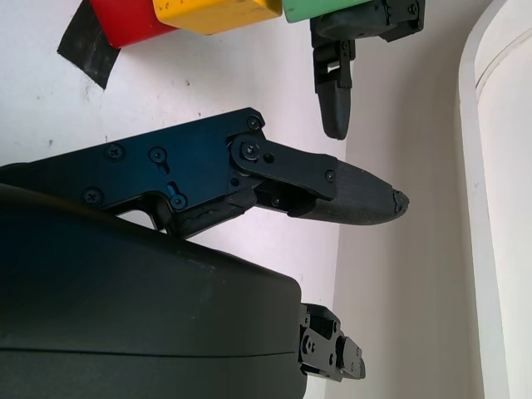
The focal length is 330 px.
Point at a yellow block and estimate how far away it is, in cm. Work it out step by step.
Pixel: (205, 17)
Edges: (157, 17), (277, 17)
Size in pixels = 277 - 157 = 120 px
Real size ≈ 6.3 cm
Depth = focal length * real size / size in pixels = 330 * 6.3 / 120 = 17.3 cm
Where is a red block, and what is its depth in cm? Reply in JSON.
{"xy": [128, 21], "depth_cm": 17.5}
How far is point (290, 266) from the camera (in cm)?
44.9
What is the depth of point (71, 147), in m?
0.17
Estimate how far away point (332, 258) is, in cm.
64.0
